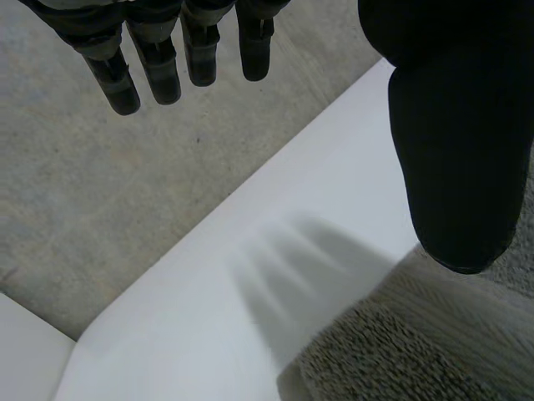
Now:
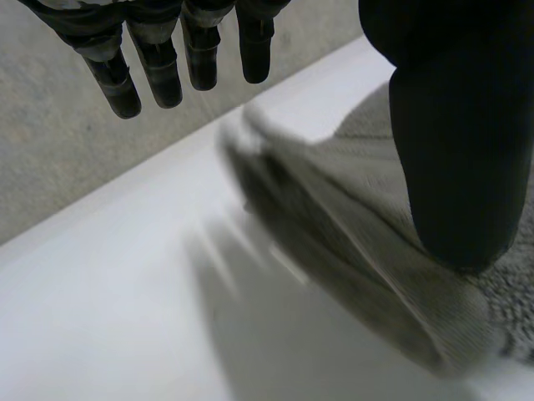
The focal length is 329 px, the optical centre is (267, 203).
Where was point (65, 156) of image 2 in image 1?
[178, 177]
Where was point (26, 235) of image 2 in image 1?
[154, 272]
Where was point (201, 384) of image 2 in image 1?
out of view
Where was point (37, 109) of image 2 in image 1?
[144, 130]
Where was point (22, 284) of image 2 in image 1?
[187, 333]
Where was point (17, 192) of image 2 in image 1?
[135, 226]
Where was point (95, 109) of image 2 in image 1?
[202, 118]
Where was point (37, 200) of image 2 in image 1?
[156, 231]
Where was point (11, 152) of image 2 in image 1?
[124, 183]
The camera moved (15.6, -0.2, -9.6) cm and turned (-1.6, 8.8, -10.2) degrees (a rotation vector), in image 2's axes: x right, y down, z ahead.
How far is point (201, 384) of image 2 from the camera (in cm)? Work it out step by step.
Match in image 1: out of view, so can't triangulate
Depth ≈ 23.5 cm
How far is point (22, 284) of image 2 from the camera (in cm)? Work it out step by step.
Match in image 1: (187, 333)
Lens distortion: small
With the camera's turn undone = (187, 333) rotated by (1.6, -8.8, 10.2) degrees = (110, 308)
Disparity in x = 110 − 22 = 88 px
Pixels from centre = 110 − 267 = -157 px
Depth = (focal length × move right − pixels from centre × move ahead) / disparity = (329 × 15.6 − (-157) × (-9.6)) / 88 = (5132.4 − 1507.2) / 88 = 3625.2 / 88 = 41.2 cm
